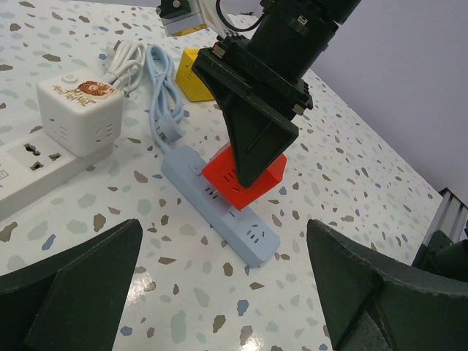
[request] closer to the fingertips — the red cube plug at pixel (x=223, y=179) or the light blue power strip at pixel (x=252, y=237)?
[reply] The red cube plug.
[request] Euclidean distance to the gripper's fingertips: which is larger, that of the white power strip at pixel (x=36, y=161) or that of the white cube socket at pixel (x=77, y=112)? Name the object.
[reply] The white power strip.
